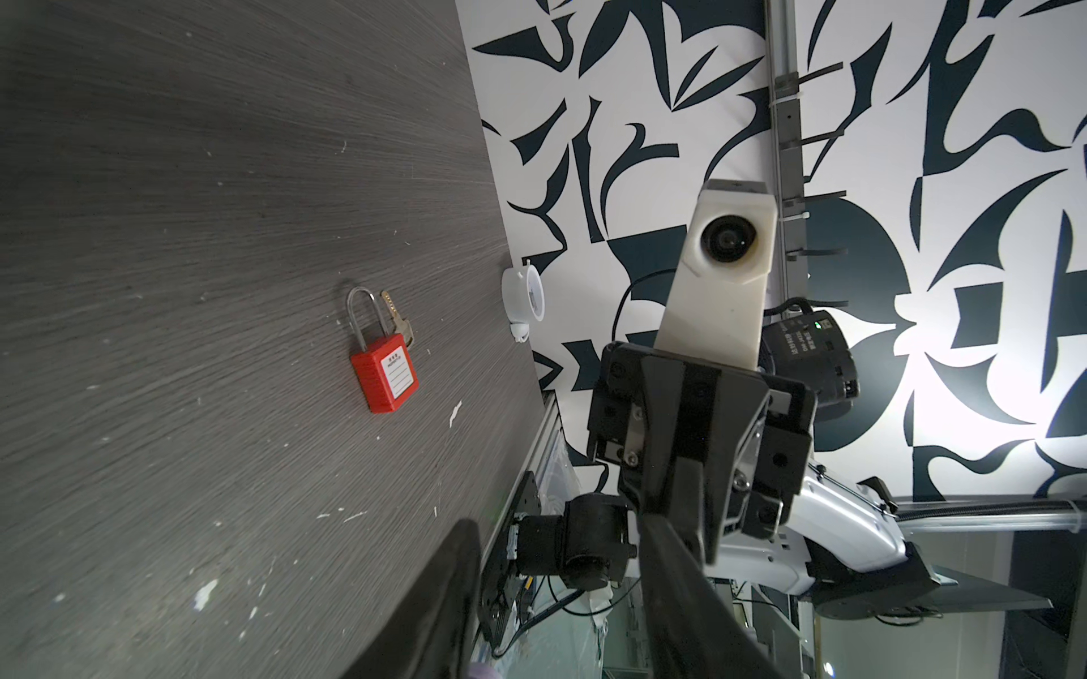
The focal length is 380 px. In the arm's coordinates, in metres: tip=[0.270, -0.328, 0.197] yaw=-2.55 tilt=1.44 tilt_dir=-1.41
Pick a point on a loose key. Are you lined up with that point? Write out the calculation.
Loose key: at (397, 320)
Going straight down, the gripper lands at: (60, 581)
Gap right in the picture ≈ 0.105 m
Gap up in the picture ≈ 0.188 m
Picture right, in the arm's axes = (cos(yaw), sin(yaw)) = (cos(-2.55), sin(-2.55)) = (-0.830, -0.558)
Picture up, in the arm's axes = (-sin(yaw), cos(yaw)) = (0.558, -0.830)
Move = gap right × picture right + gap up × picture up = 0.105 × (-0.830, -0.558) + 0.188 × (0.558, -0.830) = (0.018, -0.215) m
New position = tip + move = (0.270, -0.328) + (0.018, -0.215) = (0.288, -0.543) m
Distance to move = √(0.018² + (-0.215)²) = 0.216 m
Lined up (within 0.02 m)? 0.216 ≥ 0.02, so no
